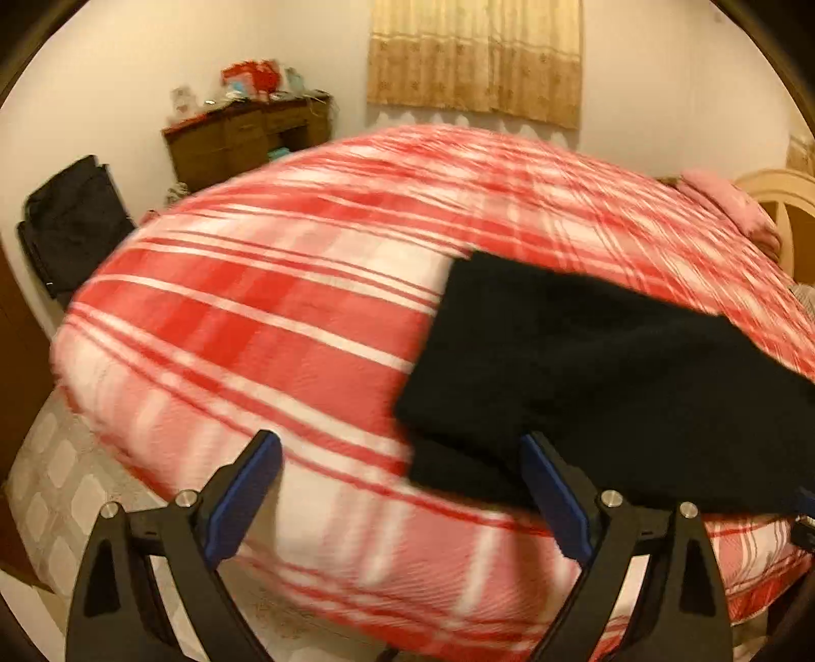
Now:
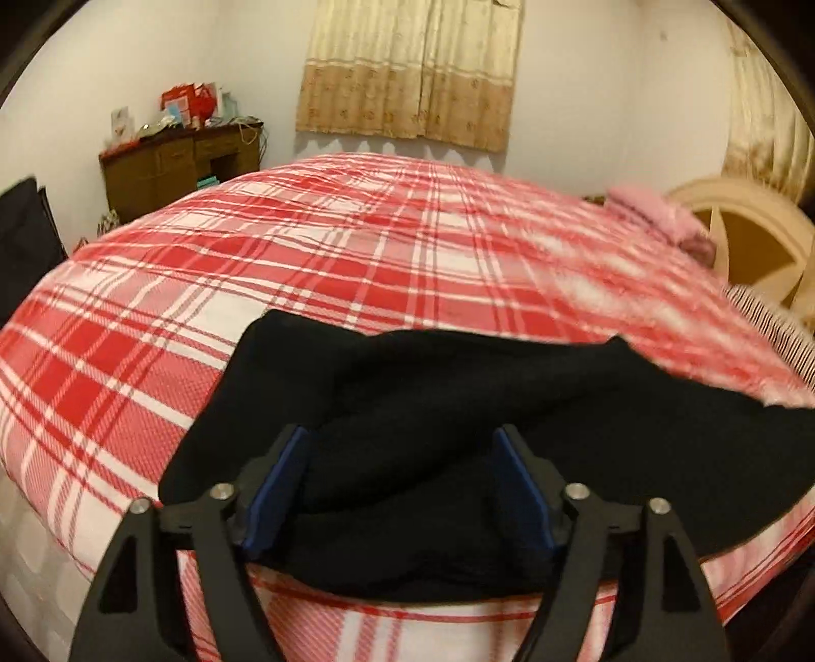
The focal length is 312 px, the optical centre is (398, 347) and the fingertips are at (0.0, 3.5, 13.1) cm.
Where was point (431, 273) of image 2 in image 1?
[565, 239]
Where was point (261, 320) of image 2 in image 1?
[466, 264]
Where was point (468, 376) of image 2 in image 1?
[638, 331]
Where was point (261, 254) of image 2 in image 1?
[406, 208]
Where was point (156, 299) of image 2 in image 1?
[312, 242]
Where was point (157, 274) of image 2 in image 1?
[300, 219]
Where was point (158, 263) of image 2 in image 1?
[293, 210]
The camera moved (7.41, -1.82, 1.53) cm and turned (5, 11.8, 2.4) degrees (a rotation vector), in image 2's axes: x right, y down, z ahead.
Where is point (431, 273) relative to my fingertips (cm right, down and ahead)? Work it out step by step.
Match in image 1: (565, 239)
Lens distortion: too large to triangulate
Depth: about 28.6 cm
Right of the camera = (x - centre x) * depth / focal length = (431 - 398) * 28.6 / 312 = 3.0 cm
Down from the camera = (y - centre y) * depth / focal length = (273 - 347) * 28.6 / 312 = -6.8 cm
From the fingertips = (right, down, depth) - fingertips = (3.0, -6.8, 28.6) - (0.0, 3.5, 13.1) = (3.0, -10.3, 15.5) cm
If I closed now, would that point be between the fingertips? no
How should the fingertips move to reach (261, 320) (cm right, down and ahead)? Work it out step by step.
Match in image 1: (466, 264)
Lens distortion: too large to triangulate
Depth: about 15.8 cm
Right of the camera: about -7.4 cm
Down from the camera: about -1.5 cm
From the fingertips = (right, down, depth) - fingertips = (-7.4, -1.5, 15.8) - (0.0, 3.5, 13.1) = (-7.4, -5.0, 2.7) cm
If I closed now, would that point be between the fingertips? no
